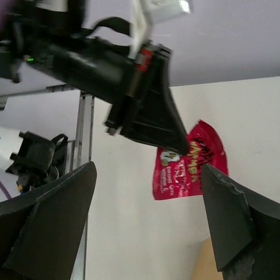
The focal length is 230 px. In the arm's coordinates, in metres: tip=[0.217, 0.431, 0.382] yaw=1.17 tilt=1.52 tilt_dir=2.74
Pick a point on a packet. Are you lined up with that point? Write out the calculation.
Packet: pixel (189, 164)
Where the gripper would land if it went straight down: (156, 262)
Offset right in the picture ≈ 0.042 m
Offset up in the picture ≈ 0.065 m
Picture right, in the arm's axes = (cos(yaw), sin(yaw)) = (cos(1.17), sin(1.17)) = (0.390, 0.921)
Picture up, in the arm's axes = (-sin(yaw), cos(yaw)) = (-0.921, 0.390)
Move = offset right × picture right + offset up × picture up = 0.042 × (0.390, 0.921) + 0.065 × (-0.921, 0.390) = (-0.043, 0.064) m
Target = tip + move = (0.217, 0.431) + (-0.043, 0.064) = (0.174, 0.495) m
Distance to move = √((-0.043)² + 0.064²) = 0.077 m
Lined up (within 0.02 m)? 0.077 ≥ 0.02, so no
